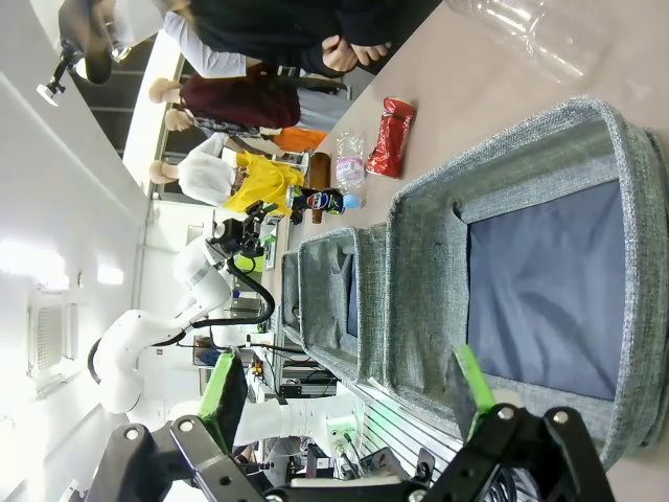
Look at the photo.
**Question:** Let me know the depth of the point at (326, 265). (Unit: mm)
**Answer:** 764 mm

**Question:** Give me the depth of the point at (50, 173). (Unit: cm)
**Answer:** 235.3 cm

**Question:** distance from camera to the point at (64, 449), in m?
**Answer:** 2.229 m

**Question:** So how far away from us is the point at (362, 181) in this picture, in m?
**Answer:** 0.751 m

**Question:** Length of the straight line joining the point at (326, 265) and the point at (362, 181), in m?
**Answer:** 0.184 m

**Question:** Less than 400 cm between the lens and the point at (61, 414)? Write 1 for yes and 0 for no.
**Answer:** 1

